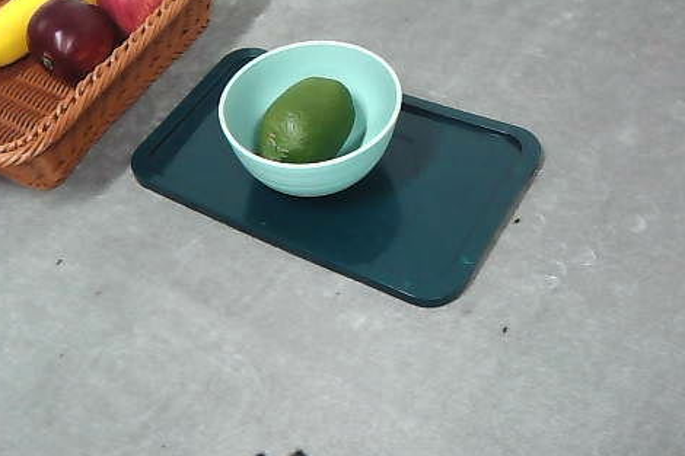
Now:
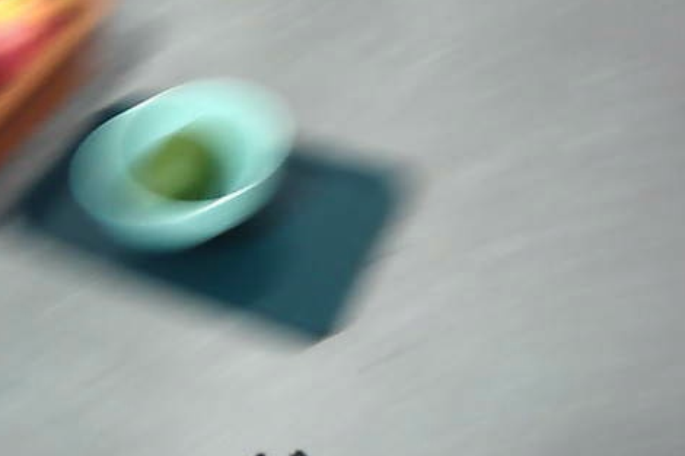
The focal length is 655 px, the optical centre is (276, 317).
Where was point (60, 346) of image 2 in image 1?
[176, 292]
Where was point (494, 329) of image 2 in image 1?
[623, 310]
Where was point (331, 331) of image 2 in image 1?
[450, 298]
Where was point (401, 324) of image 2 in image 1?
[521, 297]
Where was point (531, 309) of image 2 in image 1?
[665, 292]
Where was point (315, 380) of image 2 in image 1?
[427, 348]
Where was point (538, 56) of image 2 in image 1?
out of view
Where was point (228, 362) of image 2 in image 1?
[339, 321]
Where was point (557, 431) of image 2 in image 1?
[684, 422]
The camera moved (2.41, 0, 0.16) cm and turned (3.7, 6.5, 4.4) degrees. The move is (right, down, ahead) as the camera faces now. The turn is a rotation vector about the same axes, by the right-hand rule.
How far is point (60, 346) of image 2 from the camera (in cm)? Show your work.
Same point in image 1: (176, 292)
Lens distortion: small
Without the rotation = (176, 292) rotated by (-3.7, -6.5, -4.4) degrees = (98, 345)
Shift in x = 98 - 60 = 38 px
Pixels from centre = 98 - 276 = -178 px
Depth = (focal length × move right - pixels from centre × move ahead) / shift = (655 × 2.41 - (-178) × 0.16) / 38 = (1578.55 - (-28.48)) / 38 = 1607.03 / 38 = 42.3 cm
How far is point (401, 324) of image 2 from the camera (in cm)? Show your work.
Same point in image 1: (521, 297)
Lens distortion: small
Without the rotation = (521, 297) rotated by (-3.7, -6.5, -4.4) degrees = (439, 324)
Shift in x = 439 - 401 = 38 px
Pixels from centre = 439 - 276 = 163 px
Depth = (focal length × move right - pixels from centre × move ahead) / shift = (655 × 2.41 - 163 × 0.16) / 38 = (1578.55 - 26.08) / 38 = 1552.47 / 38 = 40.9 cm
